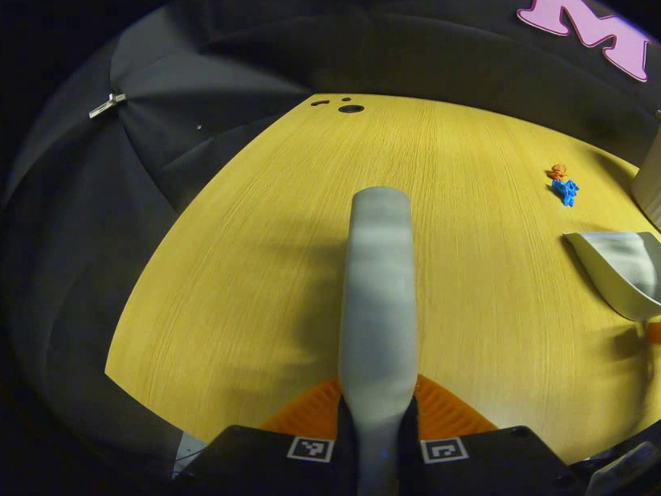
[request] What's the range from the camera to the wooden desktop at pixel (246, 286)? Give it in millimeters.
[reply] 233 mm.
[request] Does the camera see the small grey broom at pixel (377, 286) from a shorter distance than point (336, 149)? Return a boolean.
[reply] True
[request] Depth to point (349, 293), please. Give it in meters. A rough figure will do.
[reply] 0.12 m.
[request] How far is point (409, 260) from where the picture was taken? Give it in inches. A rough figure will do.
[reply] 5 in.
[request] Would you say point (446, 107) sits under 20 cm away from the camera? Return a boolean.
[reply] False
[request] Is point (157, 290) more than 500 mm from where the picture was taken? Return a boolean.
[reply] False
